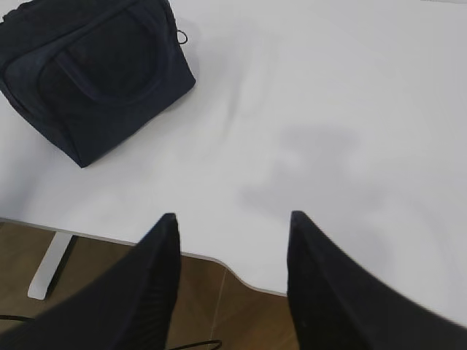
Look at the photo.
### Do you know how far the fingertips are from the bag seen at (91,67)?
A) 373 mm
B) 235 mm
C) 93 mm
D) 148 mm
A

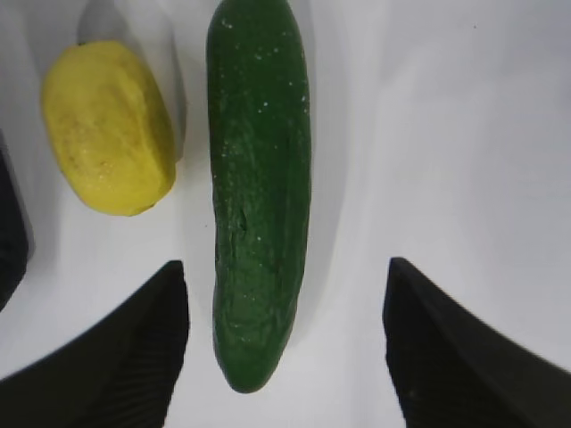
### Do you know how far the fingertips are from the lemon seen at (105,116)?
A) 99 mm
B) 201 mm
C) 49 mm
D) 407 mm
A

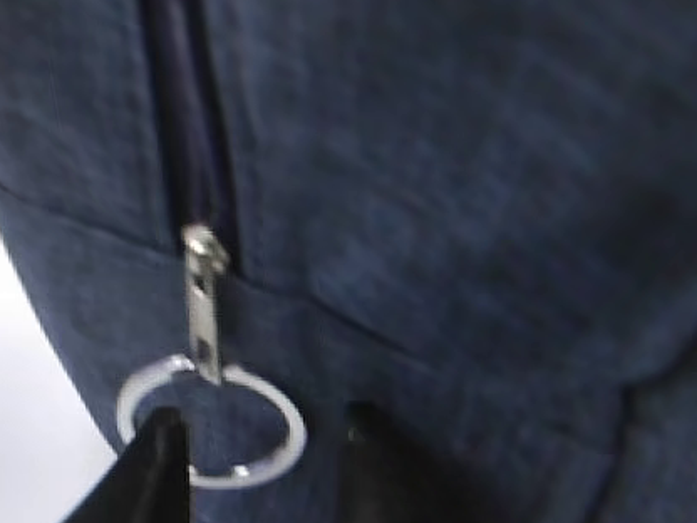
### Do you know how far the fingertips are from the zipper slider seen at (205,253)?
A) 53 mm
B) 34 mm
B

